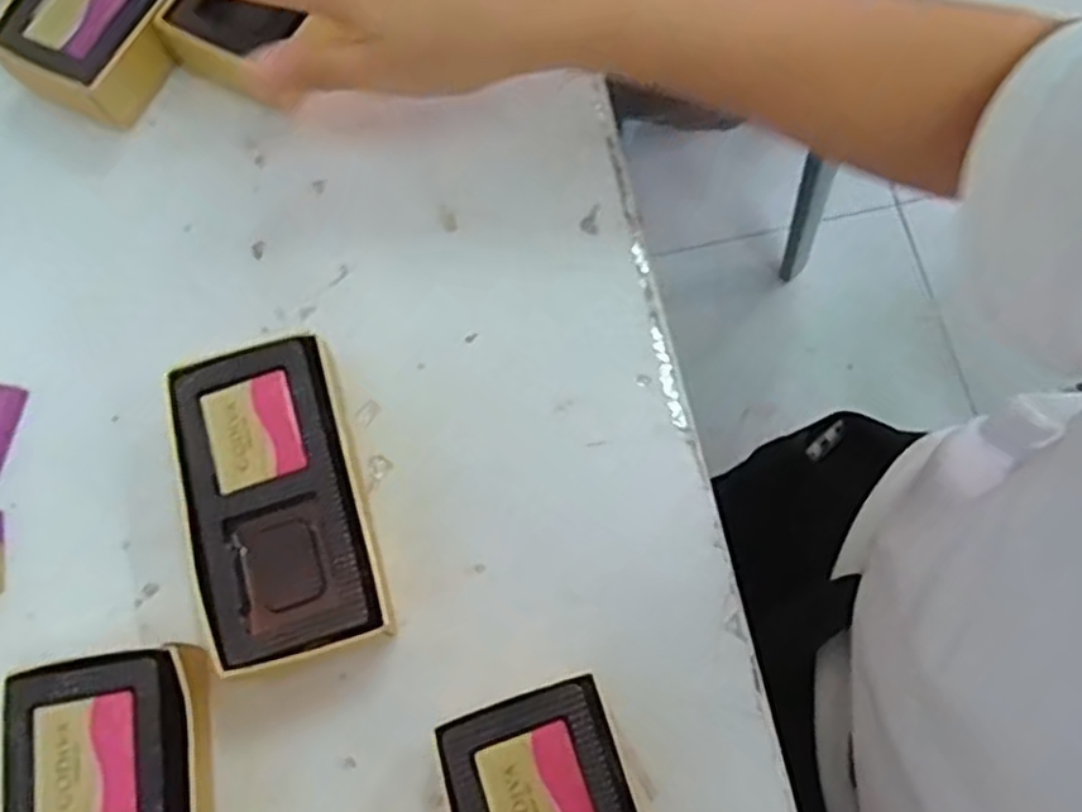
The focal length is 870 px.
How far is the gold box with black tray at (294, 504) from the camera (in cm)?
32.1
